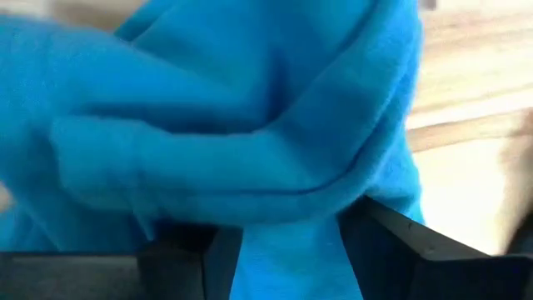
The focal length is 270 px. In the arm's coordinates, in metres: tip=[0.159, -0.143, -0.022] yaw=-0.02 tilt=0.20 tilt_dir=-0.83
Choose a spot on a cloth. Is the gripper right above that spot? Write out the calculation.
Cloth: at (287, 250)
Where the gripper would land: (293, 199)
Offset right in the image ≈ -0.005 m
Offset up in the image ≈ -0.011 m
Image right, in the arm's axes = (cos(yaw), sin(yaw)) = (cos(-0.02), sin(-0.02)) = (1.000, -0.020)
Image up, in the arm's axes = (-sin(yaw), cos(yaw)) = (0.020, 1.000)
Move = offset right * image right + offset up * image up = -0.005 * (1.000, -0.020) + (-0.011) * (0.020, 1.000) = (-0.005, -0.011) m
Goal = tip + move = (0.159, -0.143) + (-0.005, -0.011) = (0.154, -0.154) m
Length of the move = sqrt((-0.005)^2 + (-0.011)^2) = 0.012 m
Lined up (within 0.02 m)? 0.012 < 0.02, so yes
